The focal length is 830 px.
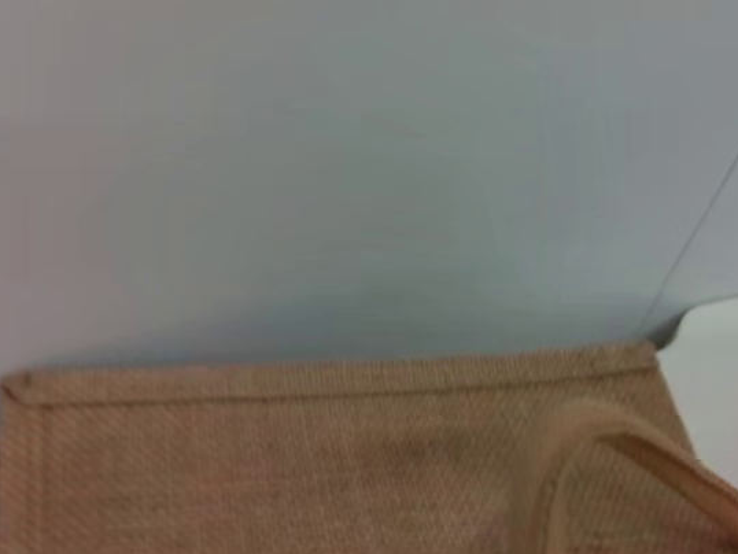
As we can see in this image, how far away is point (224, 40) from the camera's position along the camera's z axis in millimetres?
235

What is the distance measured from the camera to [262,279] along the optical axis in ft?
1.006

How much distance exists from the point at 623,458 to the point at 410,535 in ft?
0.302

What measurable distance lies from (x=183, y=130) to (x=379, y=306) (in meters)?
0.127

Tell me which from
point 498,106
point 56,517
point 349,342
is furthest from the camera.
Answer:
point 349,342

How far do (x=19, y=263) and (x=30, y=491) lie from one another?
0.072 meters

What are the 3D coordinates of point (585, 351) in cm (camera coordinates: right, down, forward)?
(8.9, 3.1, 34.6)

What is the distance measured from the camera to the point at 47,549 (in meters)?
0.254

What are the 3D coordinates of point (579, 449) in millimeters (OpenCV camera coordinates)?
(78, 64, 316)

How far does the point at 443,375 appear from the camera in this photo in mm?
329

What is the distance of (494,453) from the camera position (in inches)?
12.33

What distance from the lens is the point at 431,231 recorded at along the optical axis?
1.084ft

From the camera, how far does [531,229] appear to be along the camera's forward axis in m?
0.358

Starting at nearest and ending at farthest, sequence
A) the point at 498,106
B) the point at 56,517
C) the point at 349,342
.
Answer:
the point at 56,517
the point at 498,106
the point at 349,342

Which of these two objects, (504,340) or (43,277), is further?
(504,340)

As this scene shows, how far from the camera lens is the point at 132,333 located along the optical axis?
0.974 feet

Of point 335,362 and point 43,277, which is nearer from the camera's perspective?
point 43,277

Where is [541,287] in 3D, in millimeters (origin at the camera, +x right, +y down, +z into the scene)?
(80, 5, 390)

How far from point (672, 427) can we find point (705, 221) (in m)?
0.127

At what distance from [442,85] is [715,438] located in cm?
23.6

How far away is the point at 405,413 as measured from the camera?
0.316 meters

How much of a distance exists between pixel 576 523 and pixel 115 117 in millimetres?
206

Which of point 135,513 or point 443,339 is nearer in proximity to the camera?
point 135,513
